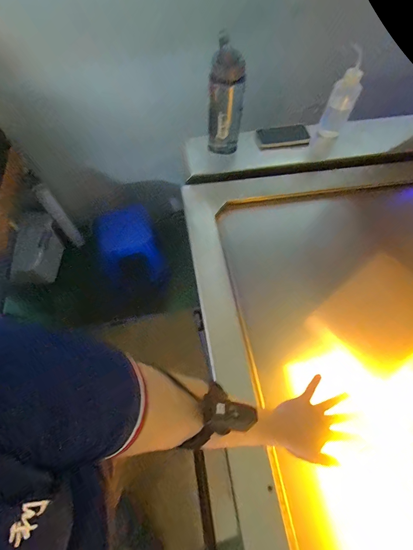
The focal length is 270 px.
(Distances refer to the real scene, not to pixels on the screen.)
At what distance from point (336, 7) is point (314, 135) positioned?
28.4 centimetres

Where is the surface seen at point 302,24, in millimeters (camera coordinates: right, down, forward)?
(221, -578, 617)

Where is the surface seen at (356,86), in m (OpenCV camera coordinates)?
(0.412, -0.517, 0.736)

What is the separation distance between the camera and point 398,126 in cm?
95.0

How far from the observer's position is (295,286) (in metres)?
1.10

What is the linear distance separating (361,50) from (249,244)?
63.4cm

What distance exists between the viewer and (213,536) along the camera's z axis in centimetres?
44.8

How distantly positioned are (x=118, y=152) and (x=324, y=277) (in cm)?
109.7

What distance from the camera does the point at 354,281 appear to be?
100.2 cm

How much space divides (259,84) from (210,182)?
269 mm

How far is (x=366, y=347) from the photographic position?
3.240 feet

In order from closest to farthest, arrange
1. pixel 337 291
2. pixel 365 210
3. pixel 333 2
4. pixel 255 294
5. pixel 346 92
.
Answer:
pixel 333 2
pixel 346 92
pixel 365 210
pixel 337 291
pixel 255 294

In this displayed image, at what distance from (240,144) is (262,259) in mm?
461

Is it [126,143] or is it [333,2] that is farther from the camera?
[126,143]

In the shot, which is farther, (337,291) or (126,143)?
(126,143)

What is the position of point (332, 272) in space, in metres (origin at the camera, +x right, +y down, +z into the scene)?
(0.484, -0.009, 1.030)

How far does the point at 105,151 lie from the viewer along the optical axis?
53.17 inches

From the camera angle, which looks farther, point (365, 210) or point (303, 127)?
point (365, 210)

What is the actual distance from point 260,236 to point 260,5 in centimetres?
65.4

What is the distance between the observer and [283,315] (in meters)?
1.12

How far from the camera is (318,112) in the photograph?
2.574 feet

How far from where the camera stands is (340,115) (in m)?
0.79

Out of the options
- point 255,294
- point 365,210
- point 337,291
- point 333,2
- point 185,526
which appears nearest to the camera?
point 185,526
